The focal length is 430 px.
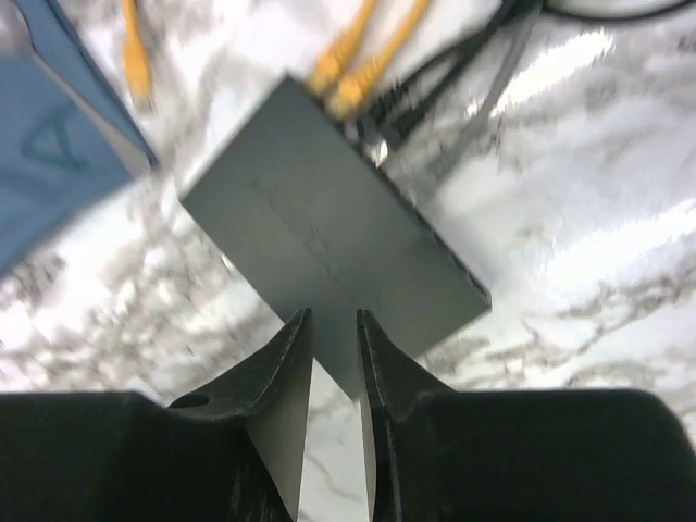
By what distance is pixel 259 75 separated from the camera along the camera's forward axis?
243mm

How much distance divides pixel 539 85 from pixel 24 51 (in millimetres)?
317

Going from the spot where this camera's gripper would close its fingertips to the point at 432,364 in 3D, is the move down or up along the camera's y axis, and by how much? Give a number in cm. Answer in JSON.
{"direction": "down", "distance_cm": 4.2}

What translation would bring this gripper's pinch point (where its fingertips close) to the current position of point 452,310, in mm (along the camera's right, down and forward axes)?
(59, 5, 73)

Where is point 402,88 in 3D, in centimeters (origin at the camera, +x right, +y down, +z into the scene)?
(2.6, -8.9, 21.6)

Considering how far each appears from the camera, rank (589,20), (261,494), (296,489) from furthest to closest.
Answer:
(589,20) → (296,489) → (261,494)

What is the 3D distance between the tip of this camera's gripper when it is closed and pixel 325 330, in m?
0.100

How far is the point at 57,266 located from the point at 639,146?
0.390 metres

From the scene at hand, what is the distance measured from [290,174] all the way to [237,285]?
0.094 m

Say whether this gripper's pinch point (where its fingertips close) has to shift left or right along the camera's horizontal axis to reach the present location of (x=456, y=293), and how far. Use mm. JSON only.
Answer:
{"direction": "right", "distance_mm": 60}

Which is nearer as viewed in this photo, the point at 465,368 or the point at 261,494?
the point at 261,494

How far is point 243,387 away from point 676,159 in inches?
8.68

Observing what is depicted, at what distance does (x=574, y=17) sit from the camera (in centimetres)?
19.4

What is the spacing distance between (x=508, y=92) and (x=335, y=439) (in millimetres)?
240

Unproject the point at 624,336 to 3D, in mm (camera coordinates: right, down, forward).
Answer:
(145, 39, 224)

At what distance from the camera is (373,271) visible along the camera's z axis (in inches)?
9.01

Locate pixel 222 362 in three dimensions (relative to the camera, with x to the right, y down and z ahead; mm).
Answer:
(-92, 71, 304)

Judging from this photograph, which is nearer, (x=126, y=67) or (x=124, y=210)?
(x=126, y=67)

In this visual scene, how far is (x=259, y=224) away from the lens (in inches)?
9.51

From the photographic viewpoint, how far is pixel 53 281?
331 millimetres

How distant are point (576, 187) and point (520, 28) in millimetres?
81

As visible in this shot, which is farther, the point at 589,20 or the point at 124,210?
the point at 124,210

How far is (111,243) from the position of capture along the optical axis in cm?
30.5

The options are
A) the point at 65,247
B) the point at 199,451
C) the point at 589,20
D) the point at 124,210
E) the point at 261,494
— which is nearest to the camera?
the point at 199,451

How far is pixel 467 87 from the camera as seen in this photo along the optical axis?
214 mm

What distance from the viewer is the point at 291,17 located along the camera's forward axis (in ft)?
0.754

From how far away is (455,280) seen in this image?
0.711 feet
